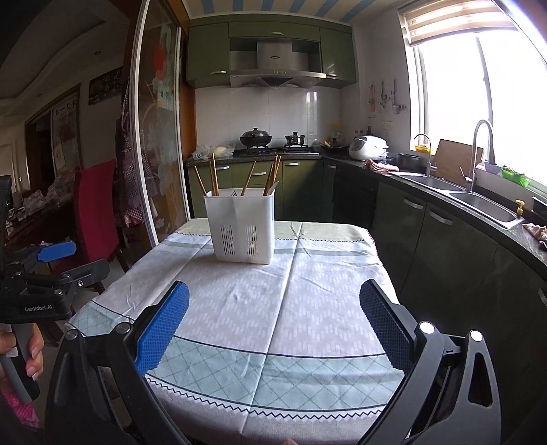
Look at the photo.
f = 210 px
Operator: Is the rice cooker closer to the image's right edge than to its left edge?
(a) yes (b) no
Robot: (a)
Operator: If a printed copy of the photo were rotated by 180 degrees twice, where would the rice cooker be, right or left?
(a) left (b) right
Robot: (b)
